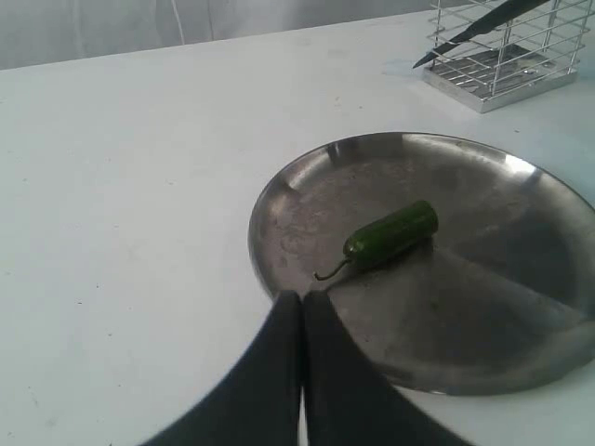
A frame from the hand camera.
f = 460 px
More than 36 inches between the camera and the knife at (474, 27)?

No

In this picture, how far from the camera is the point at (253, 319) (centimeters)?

28.2 centimeters

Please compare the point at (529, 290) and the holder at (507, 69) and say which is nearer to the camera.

The point at (529, 290)

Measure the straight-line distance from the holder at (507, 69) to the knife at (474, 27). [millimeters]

92 millimeters

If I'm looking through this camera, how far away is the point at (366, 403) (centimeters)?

6.9 centimeters

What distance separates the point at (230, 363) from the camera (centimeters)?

25.8 centimeters

